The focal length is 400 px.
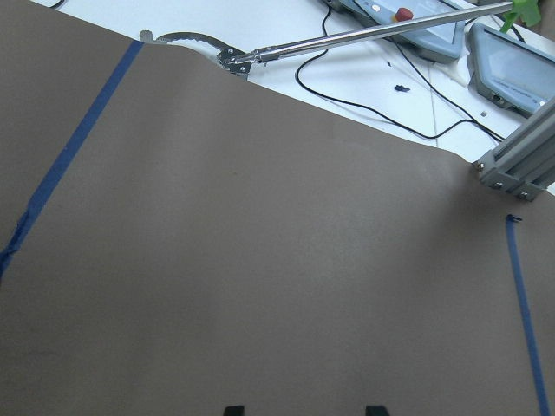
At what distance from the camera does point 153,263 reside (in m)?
0.272

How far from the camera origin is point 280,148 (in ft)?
1.192

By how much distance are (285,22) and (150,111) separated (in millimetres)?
416

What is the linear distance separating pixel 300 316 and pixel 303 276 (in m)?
0.032

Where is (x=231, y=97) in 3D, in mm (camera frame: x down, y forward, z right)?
(-106, 378, -43)

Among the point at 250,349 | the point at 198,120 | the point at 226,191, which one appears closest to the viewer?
the point at 250,349

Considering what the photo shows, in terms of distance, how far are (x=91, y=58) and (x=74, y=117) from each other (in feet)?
0.232

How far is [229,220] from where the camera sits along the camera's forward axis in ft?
1.008

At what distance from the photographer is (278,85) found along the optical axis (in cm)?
57.7

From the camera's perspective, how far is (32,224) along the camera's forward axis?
0.260 metres

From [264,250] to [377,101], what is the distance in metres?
0.418

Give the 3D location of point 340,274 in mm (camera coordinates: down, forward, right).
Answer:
(50, 313, 48)

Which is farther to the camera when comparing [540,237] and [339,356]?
[540,237]

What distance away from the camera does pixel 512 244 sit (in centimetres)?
39.1

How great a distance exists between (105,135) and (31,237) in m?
0.097

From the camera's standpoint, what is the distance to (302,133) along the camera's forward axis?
0.381 m

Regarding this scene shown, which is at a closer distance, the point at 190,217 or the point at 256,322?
the point at 256,322

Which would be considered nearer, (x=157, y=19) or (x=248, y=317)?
(x=248, y=317)

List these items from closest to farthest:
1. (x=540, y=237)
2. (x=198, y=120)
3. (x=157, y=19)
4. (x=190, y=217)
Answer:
(x=190, y=217)
(x=198, y=120)
(x=540, y=237)
(x=157, y=19)

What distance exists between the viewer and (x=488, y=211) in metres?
0.404

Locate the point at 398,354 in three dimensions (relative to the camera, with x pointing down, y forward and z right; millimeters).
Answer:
(104, 292, 87)

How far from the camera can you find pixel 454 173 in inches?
16.51

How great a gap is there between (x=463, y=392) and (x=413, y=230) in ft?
0.441
